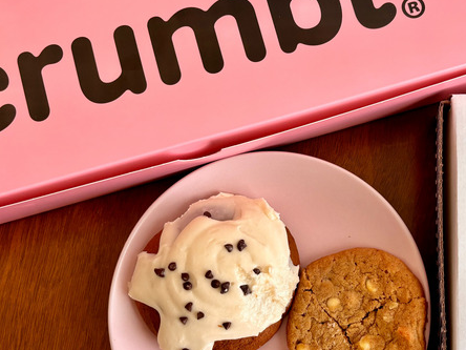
<question>how far away is the chocolate chip cookie near x=357, y=328 from the camera in this shot
Give it in m.</question>
<answer>~0.39 m</answer>
<question>From the camera, how far is the frosted cookie near x=216, y=280 (m)?</question>
<answer>~0.37 m</answer>
<question>Less than 0.2 m between the lens and the point at x=84, y=50?</question>
<answer>no</answer>
